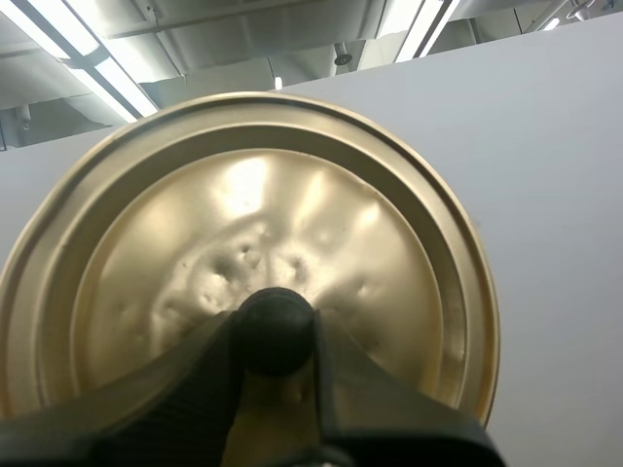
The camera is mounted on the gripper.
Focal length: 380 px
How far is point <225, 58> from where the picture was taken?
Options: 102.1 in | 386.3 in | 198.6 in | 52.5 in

102.1 in

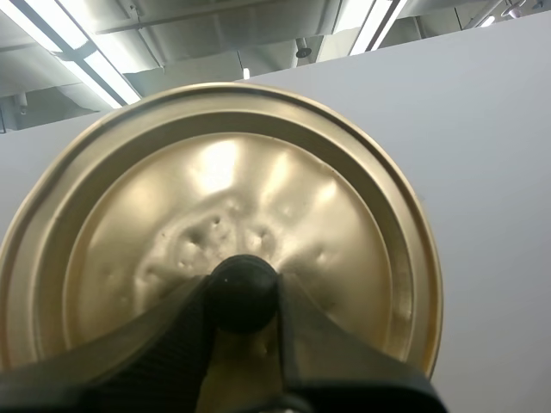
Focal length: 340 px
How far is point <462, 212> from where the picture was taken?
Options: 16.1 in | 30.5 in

16.1 in

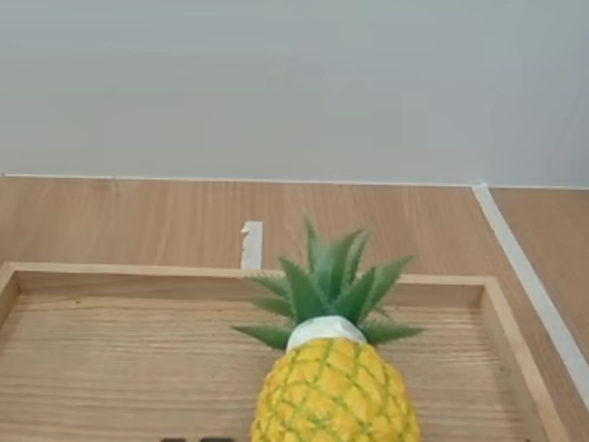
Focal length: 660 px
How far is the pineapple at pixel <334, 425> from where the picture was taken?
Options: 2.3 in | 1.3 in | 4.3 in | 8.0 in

8.0 in

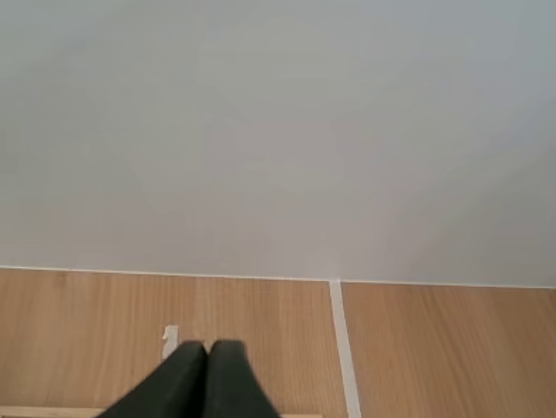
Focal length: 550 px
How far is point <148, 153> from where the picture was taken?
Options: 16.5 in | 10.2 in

16.5 in

